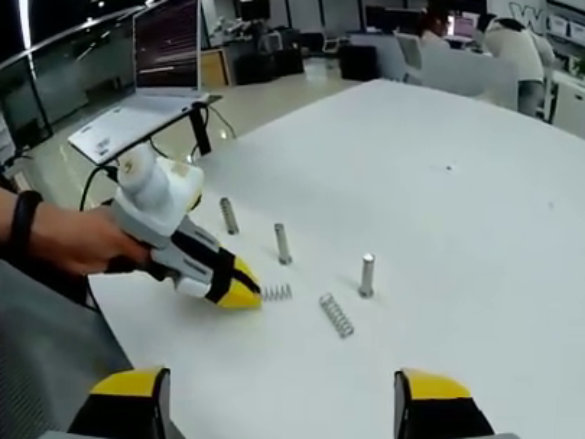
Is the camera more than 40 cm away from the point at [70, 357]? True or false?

false

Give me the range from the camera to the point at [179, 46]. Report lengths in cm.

53.6 cm

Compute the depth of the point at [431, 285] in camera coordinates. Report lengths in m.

0.325 m

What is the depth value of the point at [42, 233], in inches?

8.7 in

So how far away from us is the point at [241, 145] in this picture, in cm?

71.6 cm

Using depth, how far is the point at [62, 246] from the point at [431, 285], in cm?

39.4 cm

